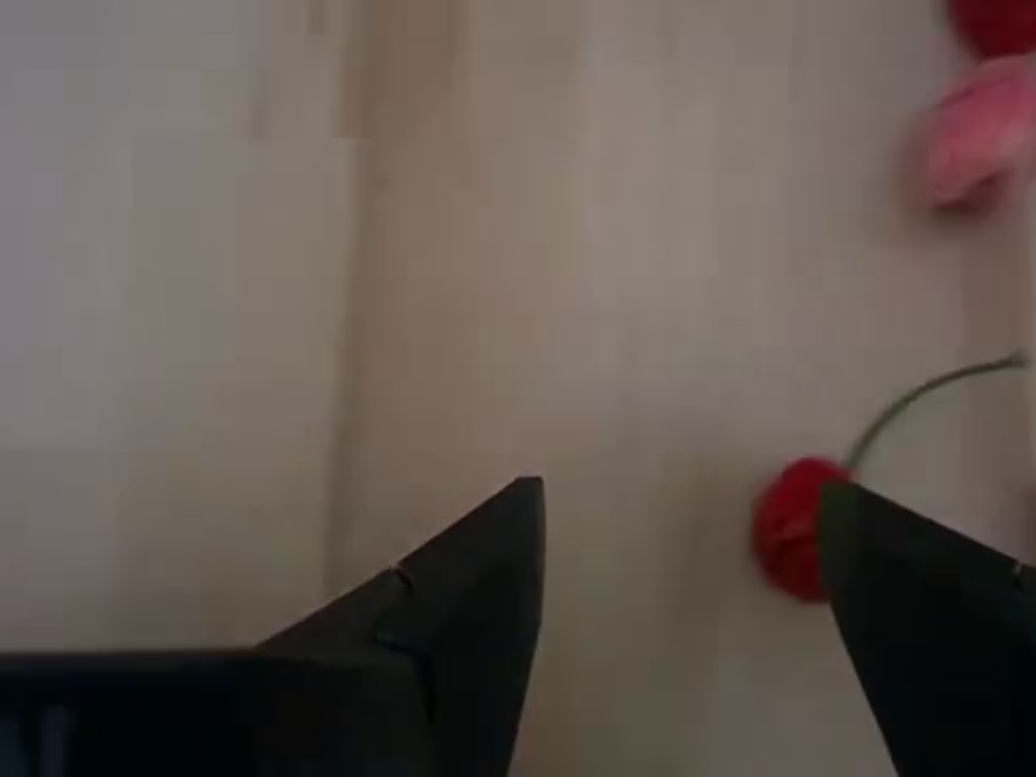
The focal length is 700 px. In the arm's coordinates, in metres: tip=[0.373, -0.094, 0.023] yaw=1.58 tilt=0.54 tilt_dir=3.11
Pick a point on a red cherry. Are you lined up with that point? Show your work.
Red cherry: pixel (793, 529)
Where the gripper would land: (671, 519)
Error right in the image ≈ 0.021 m
Error up in the image ≈ -0.002 m
Image right, in the arm's axes = (cos(yaw), sin(yaw)) = (cos(1.58), sin(1.58)) = (-0.009, 1.000)
Image up, in the arm's axes = (-sin(yaw), cos(yaw)) = (-1.000, -0.009)
Move = error right * image right + error up * image up = 0.021 * (-0.009, 1.000) + (-0.002) * (-1.000, -0.009) = (0.002, 0.021) m
Goal = tip + move = (0.373, -0.094) + (0.002, 0.021) = (0.375, -0.073) m
Length of the move = sqrt(0.002^2 + 0.021^2) = 0.021 m
Lined up (within 0.02 m)? 0.021 >= 0.02, so no
